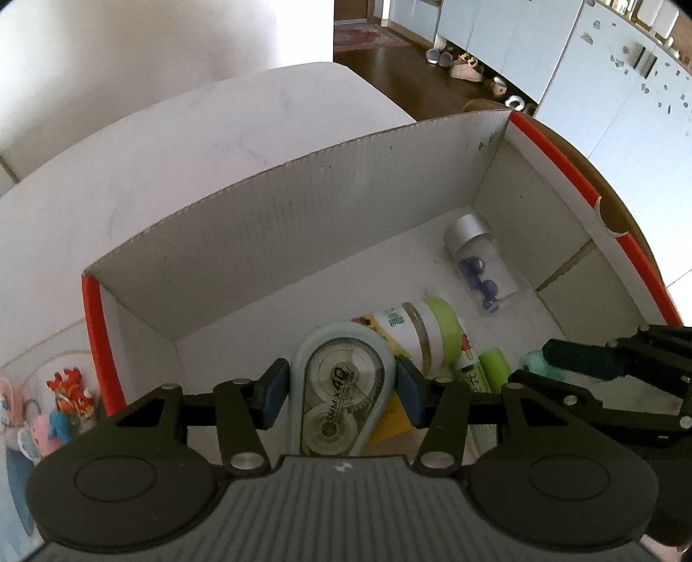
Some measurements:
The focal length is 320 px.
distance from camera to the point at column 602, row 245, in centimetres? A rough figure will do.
about 15 centimetres

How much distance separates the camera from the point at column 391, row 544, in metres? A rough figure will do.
about 0.04 metres

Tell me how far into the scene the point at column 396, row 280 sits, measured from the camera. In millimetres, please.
about 234 millimetres

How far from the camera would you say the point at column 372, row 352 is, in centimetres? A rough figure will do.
about 14 centimetres

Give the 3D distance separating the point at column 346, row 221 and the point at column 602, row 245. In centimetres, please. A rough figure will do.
about 17 centimetres

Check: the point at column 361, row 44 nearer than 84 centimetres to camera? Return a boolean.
false

